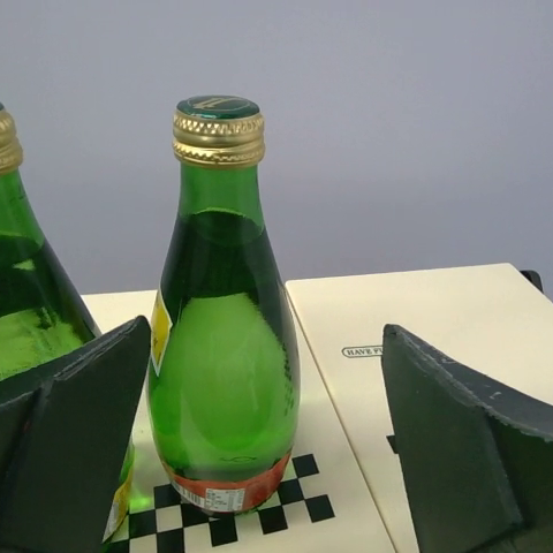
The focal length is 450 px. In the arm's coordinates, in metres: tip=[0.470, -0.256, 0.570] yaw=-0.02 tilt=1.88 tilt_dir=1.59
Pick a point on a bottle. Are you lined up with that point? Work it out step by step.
Bottle: at (224, 365)
Spot straight below the gripper: (247, 466)
Gap right in the picture ≈ -0.013 m
Gap up in the picture ≈ 0.009 m
Picture right, in the arm's axes = (cos(yaw), sin(yaw)) = (cos(-0.02), sin(-0.02)) = (1.000, -0.020)
Picture up, in the arm's axes = (-sin(yaw), cos(yaw)) = (0.020, 1.000)
Move = gap right · picture right + gap up · picture up = -0.013 · (1.000, -0.020) + 0.009 · (0.020, 1.000) = (-0.013, 0.009) m
New position = tip + move = (0.470, -0.256) + (-0.013, 0.009) = (0.457, -0.247) m
Distance to move = √((-0.013)² + 0.009²) = 0.016 m
Lined up (within 0.02 m)? 0.016 < 0.02, so yes
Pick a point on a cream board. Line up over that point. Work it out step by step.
Cream board: at (480, 313)
Spot straight below the gripper: (247, 466)
Gap right in the picture ≈ 0.181 m
Gap up in the picture ≈ 0.181 m
Picture right, in the arm's axes = (cos(yaw), sin(yaw)) = (cos(-0.02), sin(-0.02)) = (1.000, -0.020)
Picture up, in the arm's axes = (-sin(yaw), cos(yaw)) = (0.020, 1.000)
Move = gap right · picture right + gap up · picture up = 0.181 · (1.000, -0.020) + 0.181 · (0.020, 1.000) = (0.185, 0.177) m
New position = tip + move = (0.470, -0.256) + (0.185, 0.177) = (0.655, -0.079) m
Distance to move = √(0.185² + 0.177²) = 0.256 m
Already lined up (within 0.02 m)? 0.256 ≥ 0.02, so no
